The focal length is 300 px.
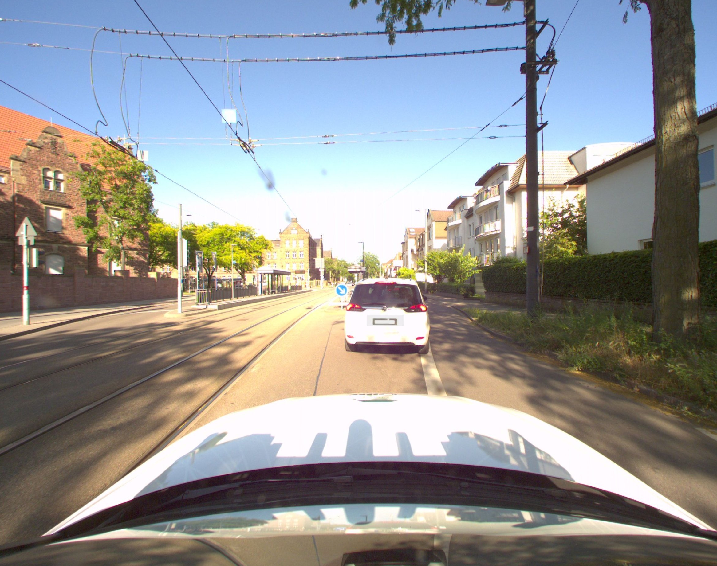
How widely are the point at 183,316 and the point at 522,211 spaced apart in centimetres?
2398

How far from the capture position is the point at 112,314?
17.2 metres

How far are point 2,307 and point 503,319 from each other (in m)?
23.8

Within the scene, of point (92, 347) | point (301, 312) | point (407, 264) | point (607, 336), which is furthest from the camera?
point (407, 264)

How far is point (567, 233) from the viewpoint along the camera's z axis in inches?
675

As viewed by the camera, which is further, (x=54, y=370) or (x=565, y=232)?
(x=565, y=232)

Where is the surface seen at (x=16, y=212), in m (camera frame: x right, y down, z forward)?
(-32.52, -6.66, 29.60)

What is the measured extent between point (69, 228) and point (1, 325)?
91.6 feet

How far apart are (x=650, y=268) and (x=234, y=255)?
54.4 meters

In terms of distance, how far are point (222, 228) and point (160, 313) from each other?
40877 millimetres

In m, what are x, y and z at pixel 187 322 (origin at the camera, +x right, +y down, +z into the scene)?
(-7.01, 1.62, 12.56)

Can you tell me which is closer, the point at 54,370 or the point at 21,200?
the point at 54,370

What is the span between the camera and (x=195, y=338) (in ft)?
28.8

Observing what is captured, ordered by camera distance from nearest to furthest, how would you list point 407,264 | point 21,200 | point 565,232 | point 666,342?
point 666,342 → point 565,232 → point 21,200 → point 407,264

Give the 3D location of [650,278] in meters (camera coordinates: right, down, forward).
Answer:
(4.70, -0.08, 4.62)

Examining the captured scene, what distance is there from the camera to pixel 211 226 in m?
59.9

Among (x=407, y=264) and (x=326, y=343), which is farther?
(x=407, y=264)

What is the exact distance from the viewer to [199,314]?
15968mm

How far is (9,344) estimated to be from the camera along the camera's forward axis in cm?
867

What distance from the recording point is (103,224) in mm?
32139

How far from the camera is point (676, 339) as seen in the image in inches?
171

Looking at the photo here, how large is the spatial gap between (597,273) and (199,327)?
46.0 feet

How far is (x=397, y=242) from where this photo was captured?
5924cm
